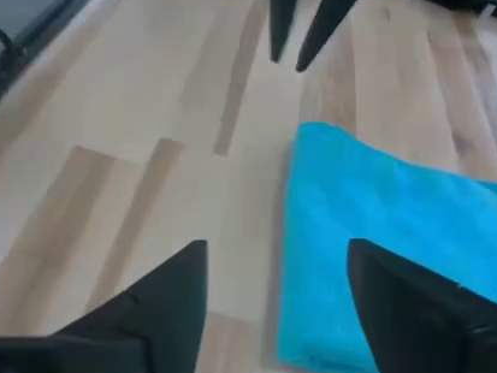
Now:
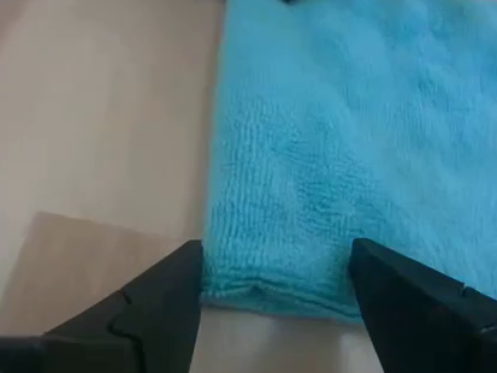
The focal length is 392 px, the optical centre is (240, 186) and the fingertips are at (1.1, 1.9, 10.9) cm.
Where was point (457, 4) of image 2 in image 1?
[425, 172]
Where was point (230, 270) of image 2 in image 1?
[294, 339]
